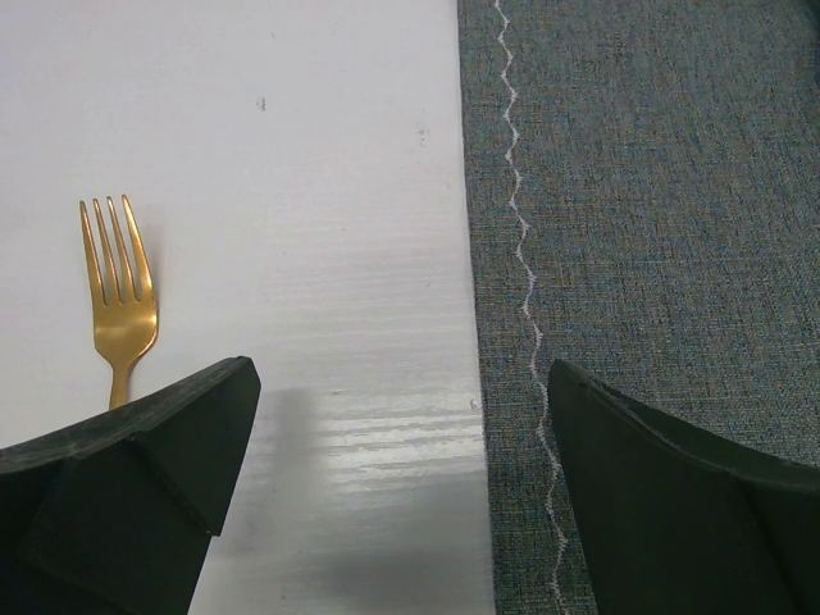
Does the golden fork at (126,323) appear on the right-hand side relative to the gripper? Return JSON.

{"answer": false}

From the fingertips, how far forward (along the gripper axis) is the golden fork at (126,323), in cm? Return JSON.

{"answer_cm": 3.6}

